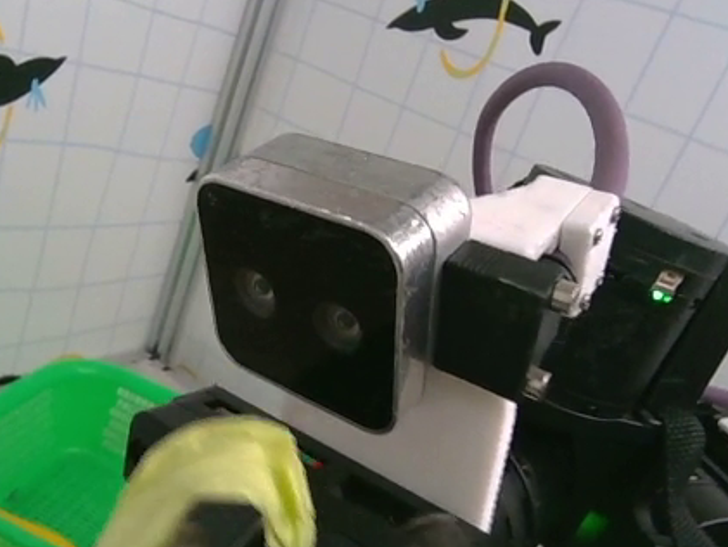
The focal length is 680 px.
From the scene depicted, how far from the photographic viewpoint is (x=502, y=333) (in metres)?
0.116

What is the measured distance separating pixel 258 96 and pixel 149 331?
374 millimetres

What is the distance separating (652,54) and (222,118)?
506 mm

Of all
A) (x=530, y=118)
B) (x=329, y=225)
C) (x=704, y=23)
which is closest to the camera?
(x=329, y=225)

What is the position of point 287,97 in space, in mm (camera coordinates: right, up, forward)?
(-99, 223, 880)

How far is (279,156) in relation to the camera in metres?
0.122

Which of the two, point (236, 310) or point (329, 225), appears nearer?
point (329, 225)

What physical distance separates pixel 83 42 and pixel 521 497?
2.182 ft

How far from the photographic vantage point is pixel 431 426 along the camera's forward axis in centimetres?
13.7

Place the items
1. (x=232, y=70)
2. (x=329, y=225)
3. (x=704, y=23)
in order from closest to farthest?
1. (x=329, y=225)
2. (x=704, y=23)
3. (x=232, y=70)

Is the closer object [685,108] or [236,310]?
[236,310]

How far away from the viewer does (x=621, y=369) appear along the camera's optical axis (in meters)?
0.183

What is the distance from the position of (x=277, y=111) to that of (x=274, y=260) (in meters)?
0.805

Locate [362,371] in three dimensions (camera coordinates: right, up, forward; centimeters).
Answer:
(0.0, -1.7, 12.0)

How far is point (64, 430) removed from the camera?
0.671 metres

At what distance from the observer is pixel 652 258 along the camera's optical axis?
17.4 centimetres

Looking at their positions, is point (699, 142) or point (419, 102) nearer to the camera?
point (699, 142)

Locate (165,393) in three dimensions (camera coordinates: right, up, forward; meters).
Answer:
(-0.207, -0.125, 0.684)

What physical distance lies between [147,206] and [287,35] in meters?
0.280

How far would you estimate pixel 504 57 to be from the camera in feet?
2.498

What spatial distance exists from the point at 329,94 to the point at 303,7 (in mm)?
112

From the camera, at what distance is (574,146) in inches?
29.16

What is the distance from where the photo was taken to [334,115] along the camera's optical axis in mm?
855
